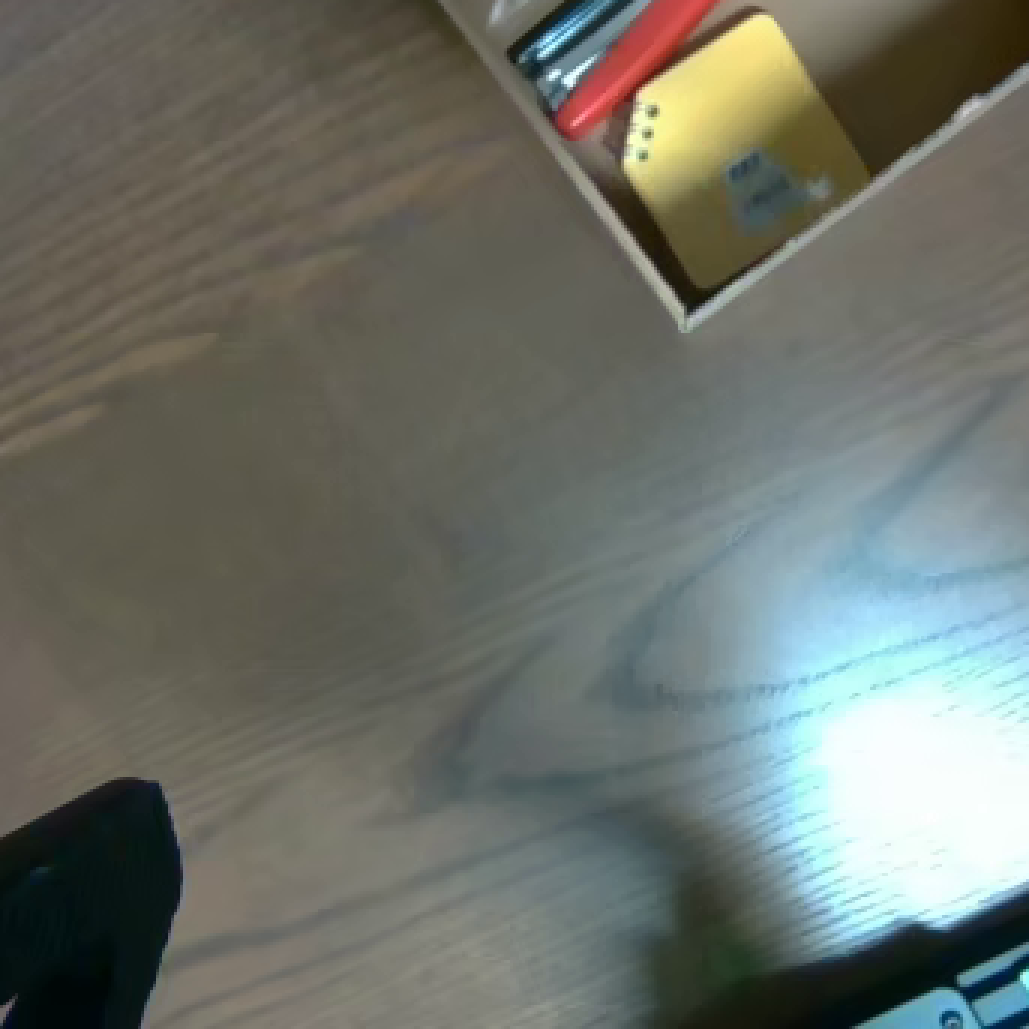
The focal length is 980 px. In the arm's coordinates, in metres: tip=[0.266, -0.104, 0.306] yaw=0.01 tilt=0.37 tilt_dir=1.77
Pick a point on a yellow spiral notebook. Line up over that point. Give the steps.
Yellow spiral notebook: pixel (742, 163)
Going straight down, the gripper lands at: (666, 502)
Gap right in the image ~ 0.028 m
Gap up in the image ~ 0.137 m
Image right, in the arm's axes = (cos(yaw), sin(yaw)) = (cos(0.01), sin(0.01)) = (1.000, 0.010)
Image up, in the arm's axes = (-sin(yaw), cos(yaw)) = (-0.010, 1.000)
Move = gap right * image right + gap up * image up = 0.028 * (1.000, 0.010) + 0.137 * (-0.010, 1.000) = (0.027, 0.137) m
Goal = tip + move = (0.266, -0.104) + (0.027, 0.137) = (0.293, 0.033) m
Distance to move = sqrt(0.027**2 + 0.137**2) = 0.140 m
Already lined up (within 0.02 m)? 0.140 >= 0.02, so no
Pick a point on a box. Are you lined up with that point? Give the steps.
Box: pixel (922, 25)
Going straight down, the gripper lands at: (666, 502)
Gap right in the image ~ 0.098 m
Gap up in the image ~ 0.191 m
Image right, in the arm's axes = (cos(yaw), sin(yaw)) = (cos(0.01), sin(0.01)) = (1.000, 0.010)
Image up, in the arm's axes = (-sin(yaw), cos(yaw)) = (-0.010, 1.000)
Move = gap right * image right + gap up * image up = 0.098 * (1.000, 0.010) + 0.191 * (-0.010, 1.000) = (0.096, 0.192) m
Goal = tip + move = (0.266, -0.104) + (0.096, 0.192) = (0.362, 0.088) m
Distance to move = sqrt(0.096**2 + 0.192**2) = 0.215 m
Lined up (within 0.02 m)? 0.215 >= 0.02, so no
